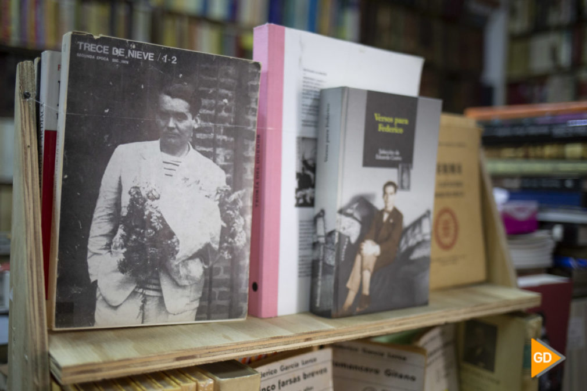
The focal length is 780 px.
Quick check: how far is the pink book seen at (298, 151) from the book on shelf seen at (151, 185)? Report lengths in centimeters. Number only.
15.3
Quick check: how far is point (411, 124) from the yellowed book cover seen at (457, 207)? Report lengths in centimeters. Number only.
16.6
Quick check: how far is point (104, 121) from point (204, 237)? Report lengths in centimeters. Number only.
13.2
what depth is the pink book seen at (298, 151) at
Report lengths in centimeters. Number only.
74.3
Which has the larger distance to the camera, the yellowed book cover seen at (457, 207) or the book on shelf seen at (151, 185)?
yellowed book cover
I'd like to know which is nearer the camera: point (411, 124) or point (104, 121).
point (104, 121)
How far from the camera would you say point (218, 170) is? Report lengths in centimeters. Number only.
69.0
